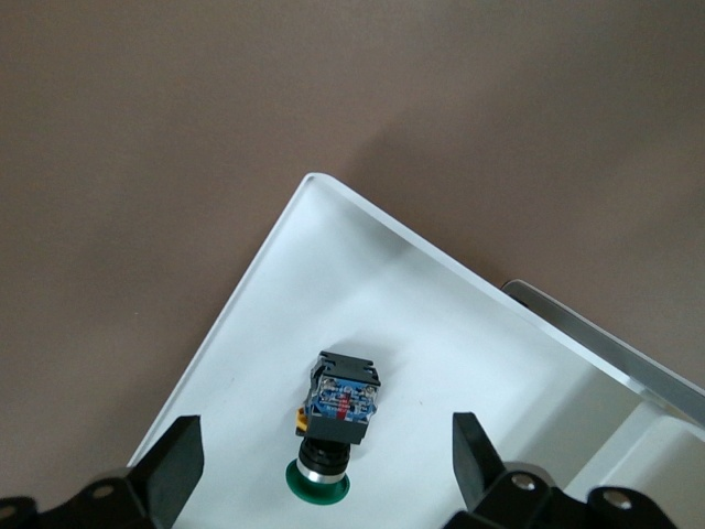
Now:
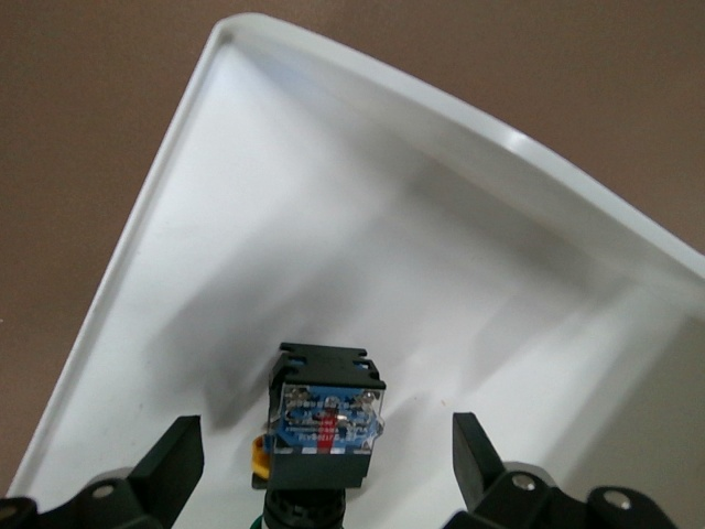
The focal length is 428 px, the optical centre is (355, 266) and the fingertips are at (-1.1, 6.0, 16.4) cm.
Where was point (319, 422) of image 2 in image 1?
[339, 400]
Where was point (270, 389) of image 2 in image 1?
[312, 377]
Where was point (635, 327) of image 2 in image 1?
[558, 369]
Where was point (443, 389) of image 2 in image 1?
[421, 393]
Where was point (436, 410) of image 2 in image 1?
[415, 405]
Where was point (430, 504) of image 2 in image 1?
[407, 468]
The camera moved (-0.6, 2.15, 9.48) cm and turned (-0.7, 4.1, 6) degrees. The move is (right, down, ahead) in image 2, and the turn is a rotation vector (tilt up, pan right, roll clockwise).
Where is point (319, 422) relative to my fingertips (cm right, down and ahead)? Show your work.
In image 1: (339, 400)
Lens distortion: small
With the camera's turn undone = (339, 400) rotated by (0.7, -4.1, -6) degrees = (322, 397)
Parallax in y = 397 - 422 = -25 px
Pixels from centre = 397 - 266 = 131 px
Depth = (focal length * move down - pixels from centre * move ahead) / parallax = (428 * 2.15 - 131 * 9.48) / (-25) = (920.2 - 1241.88) / (-25) = -321.68 / (-25) = 12.9 cm
Right of the camera = (x - centre x) * depth / focal length = (319 - 355) * 12.9 / 428 = -1.1 cm
Down from the camera = (y - centre y) * depth / focal length = (422 - 266) * 12.9 / 428 = 4.7 cm
Offset = (right, down, depth) - fingertips = (-1.1, 4.7, 12.9) - (-1.1, 6.0, 16.4) = (0.0, -1.3, -3.5) cm
Between the fingers? maybe
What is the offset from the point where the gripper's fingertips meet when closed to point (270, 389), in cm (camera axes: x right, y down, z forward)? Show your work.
In image 1: (312, 377)
Lens distortion: small
With the camera's turn undone = (312, 377) rotated by (0.7, -4.1, -6) degrees = (293, 378)
Parallax in x = 293 - 270 = 23 px
Pixels from centre = 293 - 355 = -62 px
Depth = (focal length * move right - pixels from centre * move ahead) / parallax = (428 * (-0.6) - (-62) * 9.48) / 23 = (-256.8 - (-587.76)) / 23 = 330.96 / 23 = 14.4 cm
Right of the camera = (x - centre x) * depth / focal length = (270 - 355) * 14.4 / 428 = -2.9 cm
Down from the camera = (y - centre y) * depth / focal length = (389 - 266) * 14.4 / 428 = 4.1 cm
Offset = (right, down, depth) - fingertips = (-2.9, 4.1, 14.4) - (-1.1, 6.0, 16.4) = (-1.8, -1.9, -2.0) cm
Between the fingers? no
